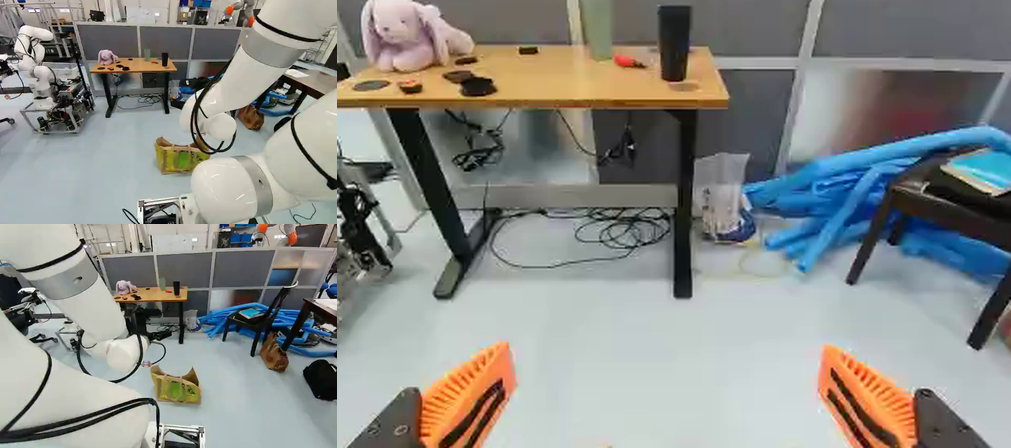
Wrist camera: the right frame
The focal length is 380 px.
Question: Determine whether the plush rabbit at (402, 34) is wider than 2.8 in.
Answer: yes

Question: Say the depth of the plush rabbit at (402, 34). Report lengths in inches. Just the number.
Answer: 40.2

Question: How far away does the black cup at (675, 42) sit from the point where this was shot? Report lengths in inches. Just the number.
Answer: 37.8

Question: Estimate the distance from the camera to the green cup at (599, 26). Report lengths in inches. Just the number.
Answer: 44.8

